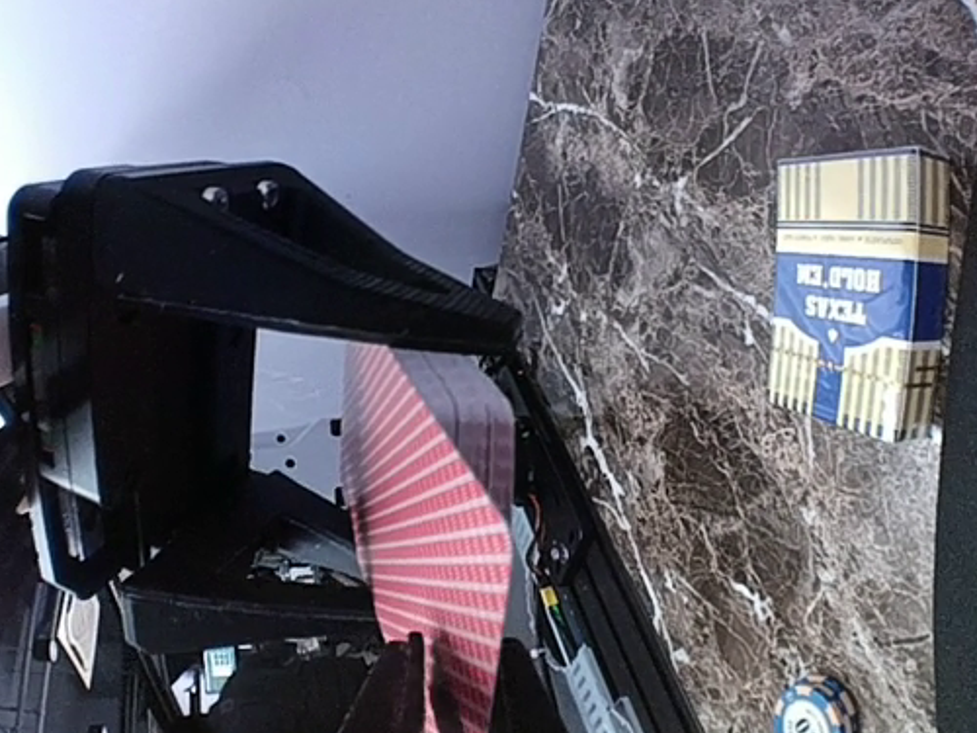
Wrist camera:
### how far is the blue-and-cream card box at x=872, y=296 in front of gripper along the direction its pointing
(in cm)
10.5 cm more.

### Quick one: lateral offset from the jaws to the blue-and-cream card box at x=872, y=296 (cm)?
Estimate: 13.1 cm to the right.

